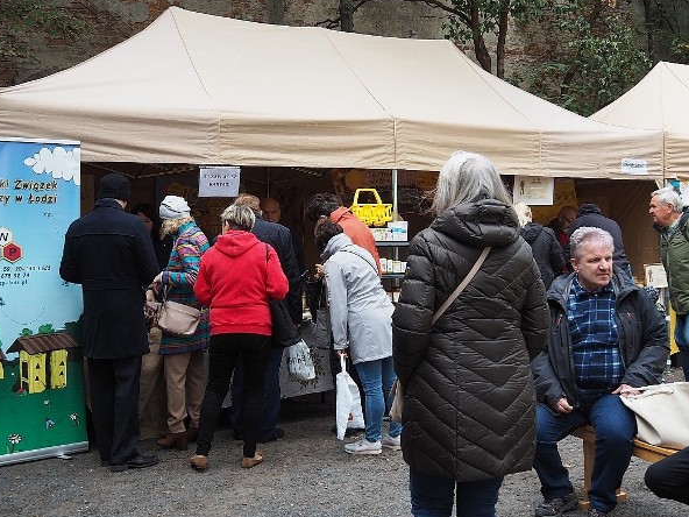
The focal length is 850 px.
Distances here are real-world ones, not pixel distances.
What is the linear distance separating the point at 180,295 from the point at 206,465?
1.15 metres

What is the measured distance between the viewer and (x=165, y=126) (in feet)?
20.6

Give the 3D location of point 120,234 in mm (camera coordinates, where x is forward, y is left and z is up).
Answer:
(5242, 1373, 146)

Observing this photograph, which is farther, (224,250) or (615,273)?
(224,250)

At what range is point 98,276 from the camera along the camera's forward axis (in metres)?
5.26

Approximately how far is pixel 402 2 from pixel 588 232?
32.9 ft

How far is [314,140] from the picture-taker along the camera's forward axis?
22.5 feet

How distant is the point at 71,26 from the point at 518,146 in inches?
210

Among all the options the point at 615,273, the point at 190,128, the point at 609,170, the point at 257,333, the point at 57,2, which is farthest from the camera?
the point at 57,2

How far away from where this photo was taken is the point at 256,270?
5.19 meters

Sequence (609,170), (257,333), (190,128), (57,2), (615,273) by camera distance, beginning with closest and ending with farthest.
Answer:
(615,273)
(257,333)
(190,128)
(609,170)
(57,2)

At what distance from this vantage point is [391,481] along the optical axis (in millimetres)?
5074

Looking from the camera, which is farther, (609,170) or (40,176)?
(609,170)

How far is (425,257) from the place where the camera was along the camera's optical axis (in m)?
2.73

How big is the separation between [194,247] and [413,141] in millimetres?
2399

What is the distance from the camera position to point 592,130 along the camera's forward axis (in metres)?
8.06

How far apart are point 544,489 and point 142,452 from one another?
279 cm

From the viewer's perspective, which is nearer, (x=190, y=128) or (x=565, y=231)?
(x=190, y=128)

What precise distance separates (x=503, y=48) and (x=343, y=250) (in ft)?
28.5

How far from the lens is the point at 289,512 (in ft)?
14.9

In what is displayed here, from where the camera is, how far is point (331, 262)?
5.49 metres

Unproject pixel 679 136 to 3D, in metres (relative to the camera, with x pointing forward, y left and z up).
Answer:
(8.58, -3.42, 1.24)

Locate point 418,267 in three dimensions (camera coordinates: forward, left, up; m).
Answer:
(2.72, -0.24, -0.03)
